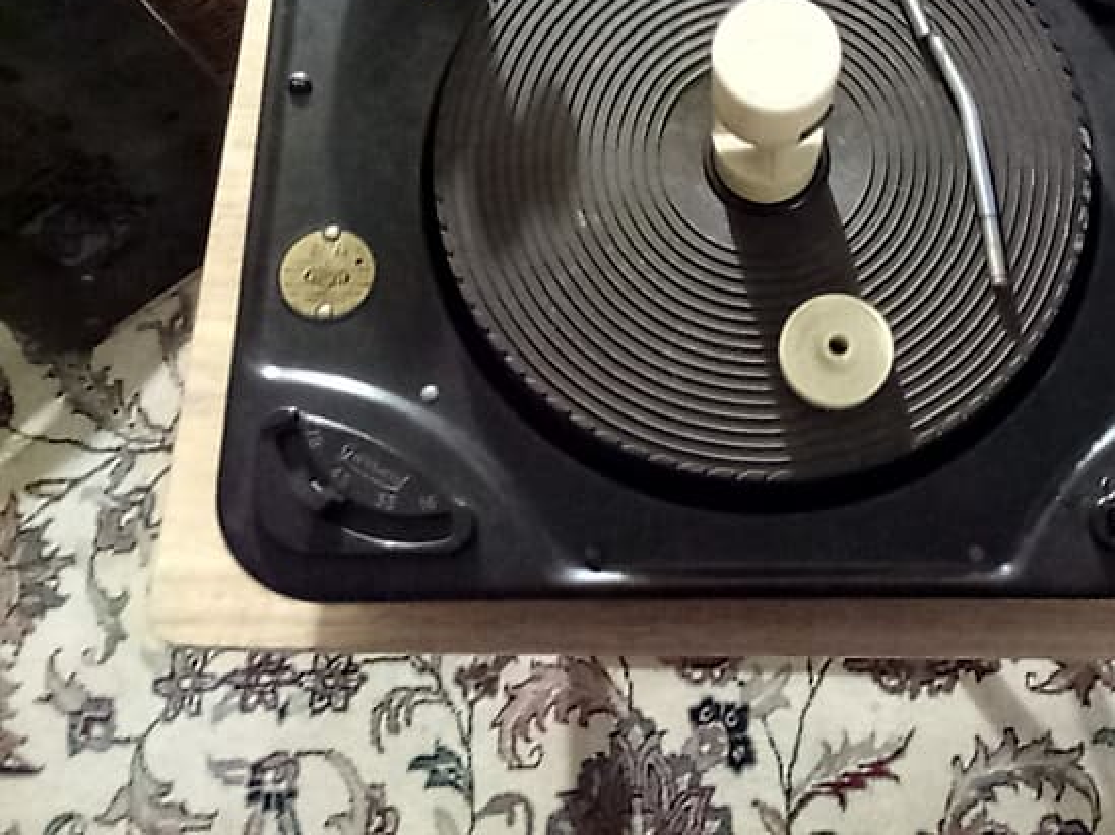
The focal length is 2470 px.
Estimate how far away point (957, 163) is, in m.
0.830
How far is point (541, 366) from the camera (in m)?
0.796
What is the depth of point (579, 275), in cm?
80.7
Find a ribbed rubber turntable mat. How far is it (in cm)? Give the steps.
Pixel: (701, 263)
Edge pixels: (433, 153), (1085, 196)
Size in the image = √((1085 − 433)² + (196 − 153)²) = 653 px
Physical size ≈ 21.8 cm
Depth = focal length × physical size ÷ size in the image = 2470 × 21.8 ÷ 653 = 82.5 cm
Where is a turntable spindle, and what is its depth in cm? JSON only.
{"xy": [772, 94], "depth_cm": 75.3}
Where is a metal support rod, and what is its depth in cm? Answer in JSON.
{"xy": [965, 122], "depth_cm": 83.0}
